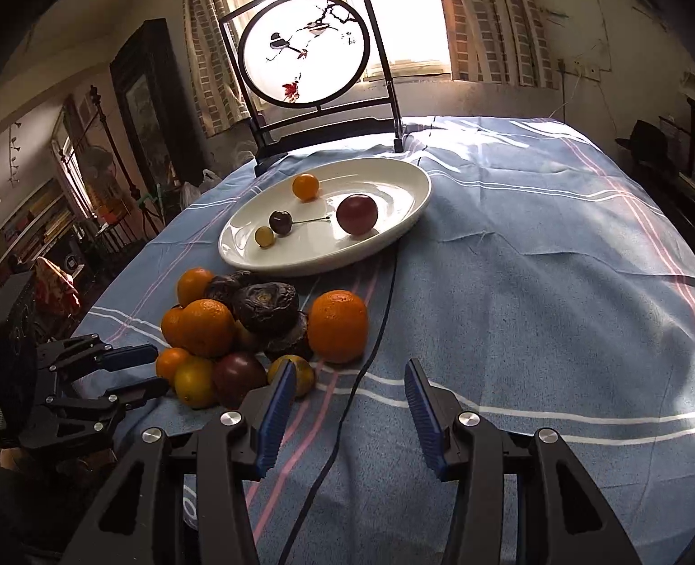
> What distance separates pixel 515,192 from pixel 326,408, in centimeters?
32.8 centimeters
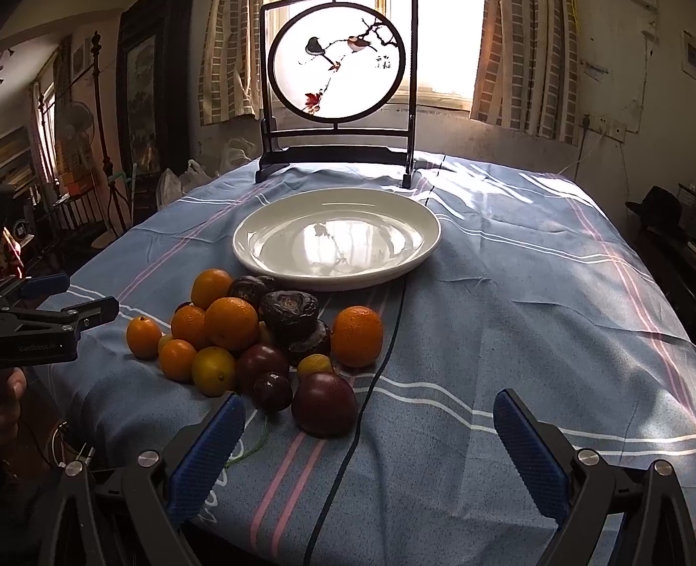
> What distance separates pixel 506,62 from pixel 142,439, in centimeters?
129.5 centimeters
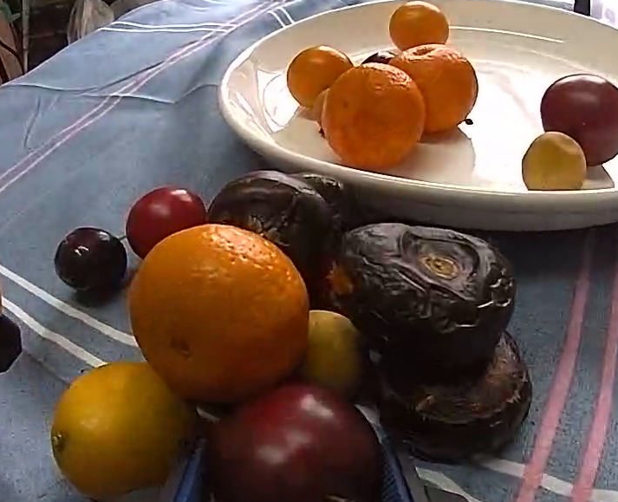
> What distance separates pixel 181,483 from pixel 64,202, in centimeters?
20.9 centimeters
